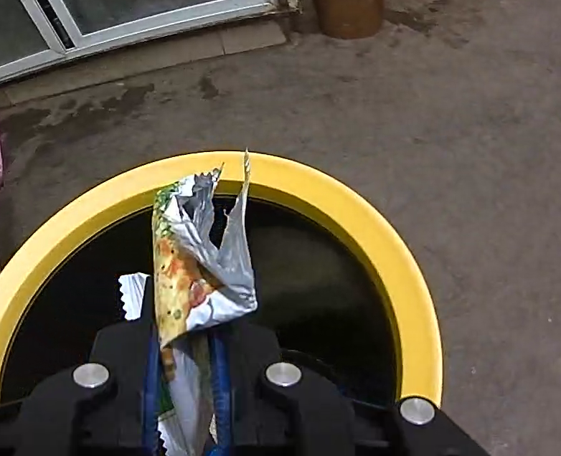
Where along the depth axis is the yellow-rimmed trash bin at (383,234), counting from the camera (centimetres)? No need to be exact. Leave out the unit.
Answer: 21
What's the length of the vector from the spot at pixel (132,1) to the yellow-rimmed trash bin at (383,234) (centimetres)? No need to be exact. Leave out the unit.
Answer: 112
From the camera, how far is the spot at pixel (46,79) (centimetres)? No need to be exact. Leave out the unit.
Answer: 122
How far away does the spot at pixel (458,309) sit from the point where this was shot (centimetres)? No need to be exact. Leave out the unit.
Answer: 67
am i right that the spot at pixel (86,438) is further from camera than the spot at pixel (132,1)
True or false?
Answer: false
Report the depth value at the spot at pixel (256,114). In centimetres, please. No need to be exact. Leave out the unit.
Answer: 101
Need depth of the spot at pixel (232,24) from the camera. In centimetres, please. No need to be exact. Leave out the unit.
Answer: 110
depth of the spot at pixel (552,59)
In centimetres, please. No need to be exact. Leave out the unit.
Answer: 93
